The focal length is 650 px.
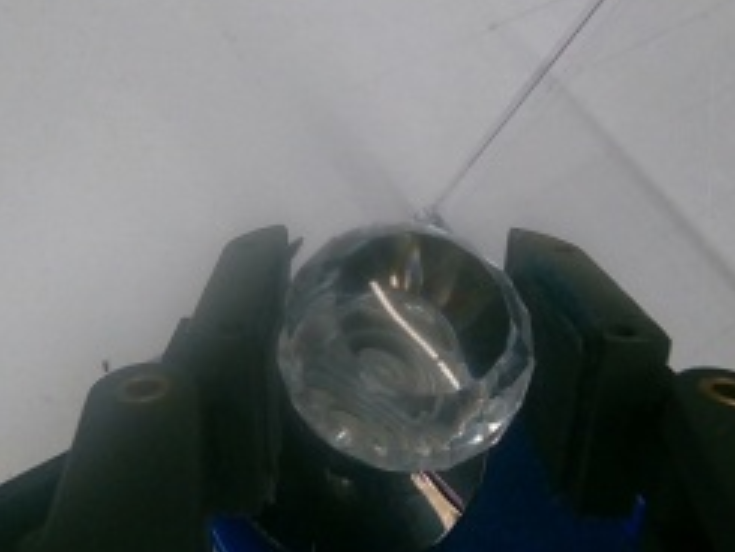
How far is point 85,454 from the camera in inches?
2.42

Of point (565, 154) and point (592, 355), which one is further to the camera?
point (565, 154)

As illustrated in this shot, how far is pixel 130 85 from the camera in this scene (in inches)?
7.53

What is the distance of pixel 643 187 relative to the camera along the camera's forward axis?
20.2cm

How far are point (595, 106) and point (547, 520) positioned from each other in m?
0.14

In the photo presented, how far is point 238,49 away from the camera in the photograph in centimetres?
20.3

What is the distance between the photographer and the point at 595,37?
22.8cm

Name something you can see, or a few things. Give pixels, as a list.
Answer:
- crystal knob [403,352]

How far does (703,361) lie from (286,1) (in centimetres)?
16.8

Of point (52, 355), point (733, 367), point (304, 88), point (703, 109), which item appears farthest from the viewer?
point (703, 109)

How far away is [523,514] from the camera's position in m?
0.14

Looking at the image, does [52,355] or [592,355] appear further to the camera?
[52,355]

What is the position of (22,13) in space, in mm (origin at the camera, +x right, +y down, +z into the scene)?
(-108, -82, 197)

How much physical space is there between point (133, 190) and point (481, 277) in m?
0.12

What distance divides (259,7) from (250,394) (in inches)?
6.72

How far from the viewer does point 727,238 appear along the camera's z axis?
0.20m

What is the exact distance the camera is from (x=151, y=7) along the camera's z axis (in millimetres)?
206

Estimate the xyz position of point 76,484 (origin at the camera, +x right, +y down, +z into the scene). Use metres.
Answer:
(-0.026, 0.019, 0.058)
